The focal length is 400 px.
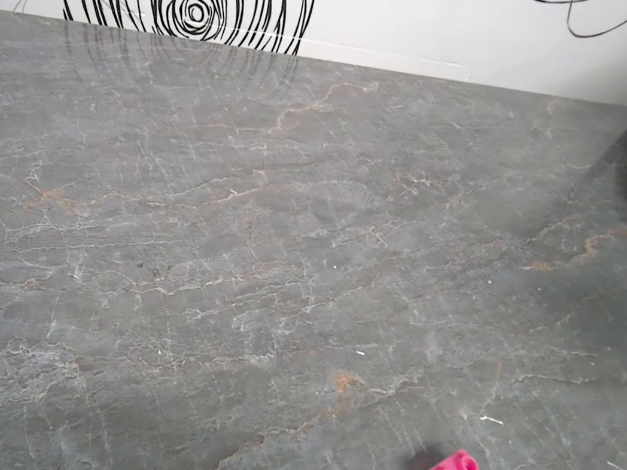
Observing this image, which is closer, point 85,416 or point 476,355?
point 85,416

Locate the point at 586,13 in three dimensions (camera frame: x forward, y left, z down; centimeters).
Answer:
(67.1, -35.7, -27.5)

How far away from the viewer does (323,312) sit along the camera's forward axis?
29.5 cm

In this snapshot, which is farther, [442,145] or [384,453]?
[442,145]

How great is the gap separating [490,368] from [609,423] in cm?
8.4

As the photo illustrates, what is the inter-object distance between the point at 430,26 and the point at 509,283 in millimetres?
385

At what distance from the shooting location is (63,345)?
0.701 feet

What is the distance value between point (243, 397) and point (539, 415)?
0.670 feet

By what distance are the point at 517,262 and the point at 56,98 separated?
17.79 inches

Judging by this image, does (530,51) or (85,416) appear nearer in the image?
(85,416)

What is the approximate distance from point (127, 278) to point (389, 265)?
0.688 ft

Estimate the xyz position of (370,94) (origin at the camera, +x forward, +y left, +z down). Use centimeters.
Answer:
(54.6, -6.3, -16.0)

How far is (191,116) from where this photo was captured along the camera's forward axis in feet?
1.33

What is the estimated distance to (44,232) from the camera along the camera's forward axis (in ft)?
0.86

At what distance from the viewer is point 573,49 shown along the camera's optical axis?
0.70 metres

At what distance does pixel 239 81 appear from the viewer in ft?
1.57

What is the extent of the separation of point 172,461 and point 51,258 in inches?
6.13

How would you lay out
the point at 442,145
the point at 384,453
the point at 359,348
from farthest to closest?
1. the point at 442,145
2. the point at 359,348
3. the point at 384,453

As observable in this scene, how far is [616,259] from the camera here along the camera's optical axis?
453 millimetres

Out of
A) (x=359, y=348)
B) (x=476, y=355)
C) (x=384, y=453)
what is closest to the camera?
(x=384, y=453)

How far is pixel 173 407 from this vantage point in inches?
8.40

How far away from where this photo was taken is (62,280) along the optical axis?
24.2cm

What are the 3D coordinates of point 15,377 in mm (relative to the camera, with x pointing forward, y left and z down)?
(192, 168, 75)
